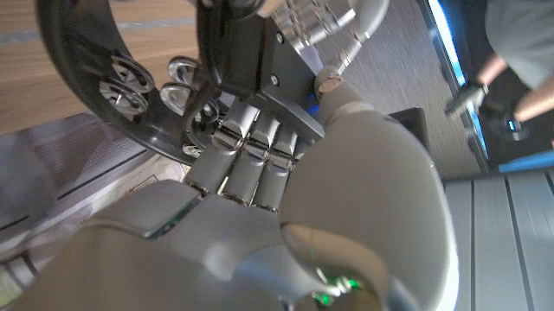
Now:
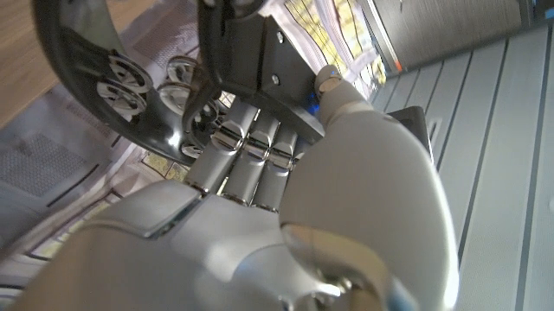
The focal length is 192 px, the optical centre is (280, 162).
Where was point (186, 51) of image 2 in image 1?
hidden
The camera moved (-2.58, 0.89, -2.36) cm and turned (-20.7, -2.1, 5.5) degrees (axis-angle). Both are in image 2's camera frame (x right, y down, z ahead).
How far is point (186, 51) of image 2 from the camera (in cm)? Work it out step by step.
In image 1: hidden, so can't triangulate
Depth ≈ 52.5 cm
